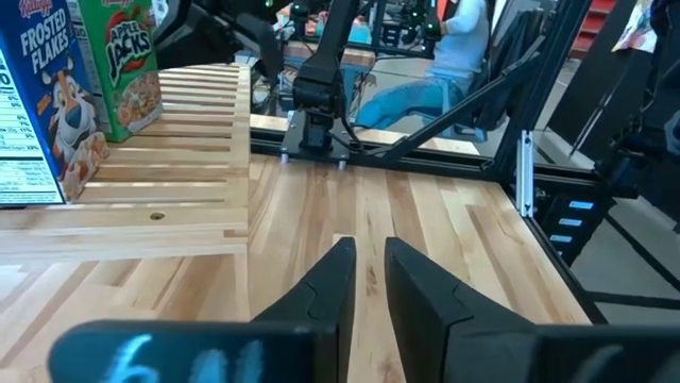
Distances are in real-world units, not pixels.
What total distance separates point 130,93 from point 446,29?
168.4 centimetres

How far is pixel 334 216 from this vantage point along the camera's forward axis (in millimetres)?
522

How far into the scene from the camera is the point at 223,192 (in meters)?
0.25

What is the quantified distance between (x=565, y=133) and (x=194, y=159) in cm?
389.0

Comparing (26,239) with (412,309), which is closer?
(412,309)

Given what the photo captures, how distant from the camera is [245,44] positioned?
320 millimetres

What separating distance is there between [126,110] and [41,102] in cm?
10.0

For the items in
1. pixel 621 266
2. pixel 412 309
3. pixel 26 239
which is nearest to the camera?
pixel 412 309

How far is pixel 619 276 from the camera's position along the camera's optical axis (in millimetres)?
1883

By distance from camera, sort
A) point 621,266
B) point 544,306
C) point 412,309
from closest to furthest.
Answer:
point 412,309
point 544,306
point 621,266

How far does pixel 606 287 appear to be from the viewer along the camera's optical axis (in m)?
1.79

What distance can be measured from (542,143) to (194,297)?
12.121 feet

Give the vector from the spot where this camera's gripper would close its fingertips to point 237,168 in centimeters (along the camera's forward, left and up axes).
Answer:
(17.1, 9.6, 4.0)

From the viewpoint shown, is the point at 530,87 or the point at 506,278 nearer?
the point at 506,278

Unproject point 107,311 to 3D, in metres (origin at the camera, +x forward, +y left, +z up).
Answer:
(0.342, 0.235, -0.117)

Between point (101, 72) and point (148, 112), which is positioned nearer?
point (101, 72)

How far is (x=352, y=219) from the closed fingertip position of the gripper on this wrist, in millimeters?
410

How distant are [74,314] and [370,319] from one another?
29.7 cm

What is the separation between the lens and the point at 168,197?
0.24 meters

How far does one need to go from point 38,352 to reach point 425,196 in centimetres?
52.8

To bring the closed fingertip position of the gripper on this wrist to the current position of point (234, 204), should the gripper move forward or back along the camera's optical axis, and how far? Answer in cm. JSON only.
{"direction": "forward", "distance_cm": 13.0}

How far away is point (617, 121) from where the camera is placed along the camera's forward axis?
2744 millimetres

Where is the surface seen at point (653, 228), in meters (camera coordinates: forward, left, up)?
(2.308, -2.113, -0.228)

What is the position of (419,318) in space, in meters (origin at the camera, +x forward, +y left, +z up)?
(0.074, -0.017, -0.027)

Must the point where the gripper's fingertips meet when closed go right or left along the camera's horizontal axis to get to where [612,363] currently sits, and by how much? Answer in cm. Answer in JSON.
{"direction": "right", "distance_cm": 1.9}

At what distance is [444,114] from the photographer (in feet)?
2.00

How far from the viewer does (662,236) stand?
223.3 centimetres
